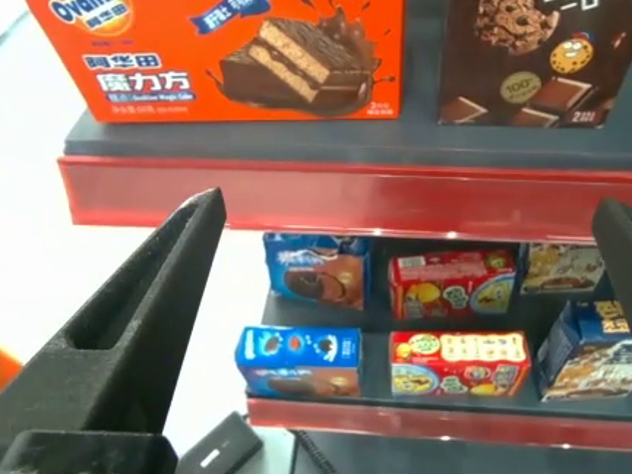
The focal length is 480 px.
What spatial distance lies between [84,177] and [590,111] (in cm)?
26.8

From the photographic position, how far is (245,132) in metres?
0.262

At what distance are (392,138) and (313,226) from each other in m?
0.063

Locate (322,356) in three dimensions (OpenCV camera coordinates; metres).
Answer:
(0.009, 0.128, 0.517)

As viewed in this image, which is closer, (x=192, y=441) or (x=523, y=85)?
(x=523, y=85)

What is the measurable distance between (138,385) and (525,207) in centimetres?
20.6

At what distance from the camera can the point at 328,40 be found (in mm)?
224

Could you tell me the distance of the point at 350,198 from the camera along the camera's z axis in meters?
0.251

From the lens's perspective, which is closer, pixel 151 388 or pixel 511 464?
pixel 151 388

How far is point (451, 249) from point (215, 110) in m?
0.398

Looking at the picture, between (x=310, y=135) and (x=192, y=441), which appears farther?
(x=192, y=441)

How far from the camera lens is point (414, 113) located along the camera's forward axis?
25.7 centimetres

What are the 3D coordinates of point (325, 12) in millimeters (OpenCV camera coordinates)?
(5, -100, 214)

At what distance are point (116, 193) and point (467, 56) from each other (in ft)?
0.646

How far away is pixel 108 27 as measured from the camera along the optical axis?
230 millimetres

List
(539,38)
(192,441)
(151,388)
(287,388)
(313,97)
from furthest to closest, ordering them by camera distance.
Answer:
(192,441), (287,388), (313,97), (539,38), (151,388)

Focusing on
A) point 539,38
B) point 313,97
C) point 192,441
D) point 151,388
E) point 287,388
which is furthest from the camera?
point 192,441

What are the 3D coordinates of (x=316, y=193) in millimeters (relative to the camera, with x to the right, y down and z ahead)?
(1, -22, 253)

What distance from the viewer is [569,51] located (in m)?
0.203

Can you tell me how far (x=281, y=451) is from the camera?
3.383 feet

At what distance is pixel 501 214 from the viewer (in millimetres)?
238

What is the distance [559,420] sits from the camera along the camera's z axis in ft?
1.710

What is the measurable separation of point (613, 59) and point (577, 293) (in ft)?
1.560
